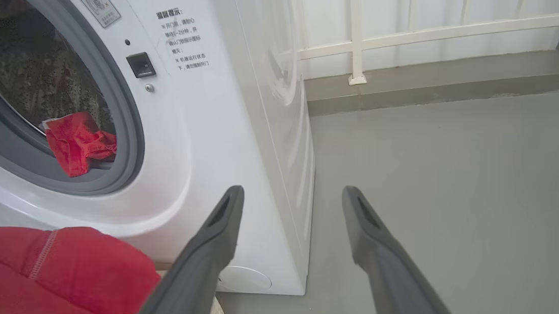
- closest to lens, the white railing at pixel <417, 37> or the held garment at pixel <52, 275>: The held garment
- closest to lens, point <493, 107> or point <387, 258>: Point <387, 258>
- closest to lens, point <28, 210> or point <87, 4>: Point <87, 4>
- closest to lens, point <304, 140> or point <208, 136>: Point <208, 136>
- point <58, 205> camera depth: 396 mm
